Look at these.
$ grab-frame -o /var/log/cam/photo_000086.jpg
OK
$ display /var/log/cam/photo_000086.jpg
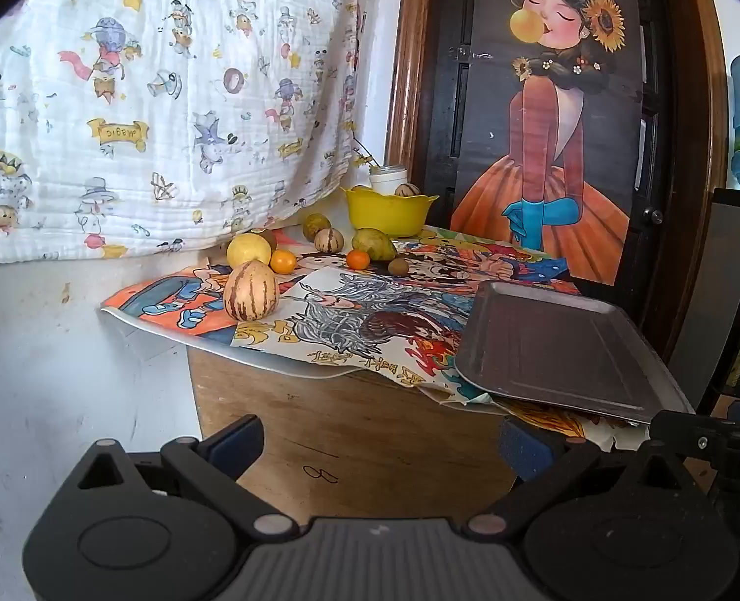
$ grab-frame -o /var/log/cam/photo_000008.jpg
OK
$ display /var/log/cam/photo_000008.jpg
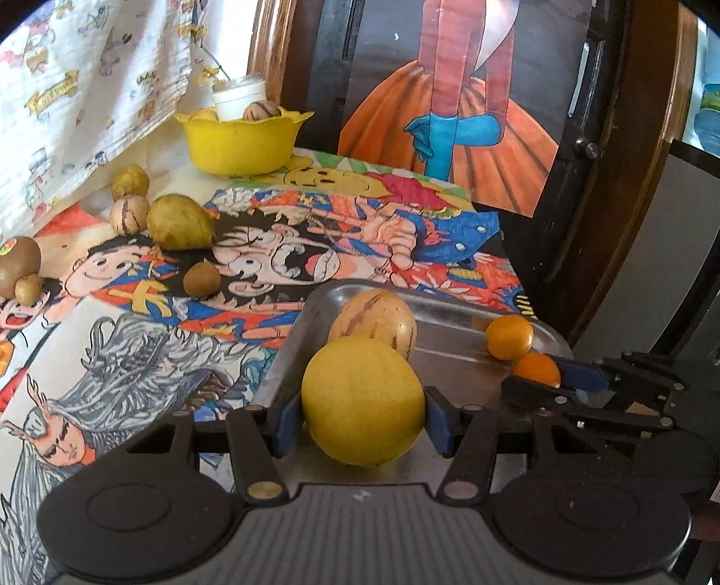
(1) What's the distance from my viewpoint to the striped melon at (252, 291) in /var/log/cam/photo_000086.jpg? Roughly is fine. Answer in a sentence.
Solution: The distance between the lens and the striped melon at (252, 291) in /var/log/cam/photo_000086.jpg is 297 millimetres.
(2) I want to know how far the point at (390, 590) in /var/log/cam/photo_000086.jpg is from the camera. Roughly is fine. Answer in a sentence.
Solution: The camera sees the point at (390, 590) in /var/log/cam/photo_000086.jpg at a depth of 38 millimetres.
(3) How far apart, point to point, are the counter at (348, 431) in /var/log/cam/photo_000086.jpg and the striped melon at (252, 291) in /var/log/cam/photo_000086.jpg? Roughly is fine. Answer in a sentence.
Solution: Going straight from the counter at (348, 431) in /var/log/cam/photo_000086.jpg to the striped melon at (252, 291) in /var/log/cam/photo_000086.jpg covers 203 millimetres.
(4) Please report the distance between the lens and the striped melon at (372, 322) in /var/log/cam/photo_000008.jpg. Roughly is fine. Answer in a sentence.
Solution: The estimated depth of the striped melon at (372, 322) in /var/log/cam/photo_000008.jpg from the camera is 175 millimetres.
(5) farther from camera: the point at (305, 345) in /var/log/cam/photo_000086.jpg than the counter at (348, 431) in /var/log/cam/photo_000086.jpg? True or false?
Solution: False
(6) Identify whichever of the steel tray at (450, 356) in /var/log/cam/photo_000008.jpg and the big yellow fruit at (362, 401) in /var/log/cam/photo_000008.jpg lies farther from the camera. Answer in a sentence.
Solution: In terms of distance to the camera, between the steel tray at (450, 356) in /var/log/cam/photo_000008.jpg and the big yellow fruit at (362, 401) in /var/log/cam/photo_000008.jpg the larger belongs to the steel tray.
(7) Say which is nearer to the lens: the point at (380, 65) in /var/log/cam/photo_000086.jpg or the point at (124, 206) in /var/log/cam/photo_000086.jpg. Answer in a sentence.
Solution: Of the point at (380, 65) in /var/log/cam/photo_000086.jpg and the point at (124, 206) in /var/log/cam/photo_000086.jpg, the one in front from the camera's view is the point at (124, 206) in /var/log/cam/photo_000086.jpg.
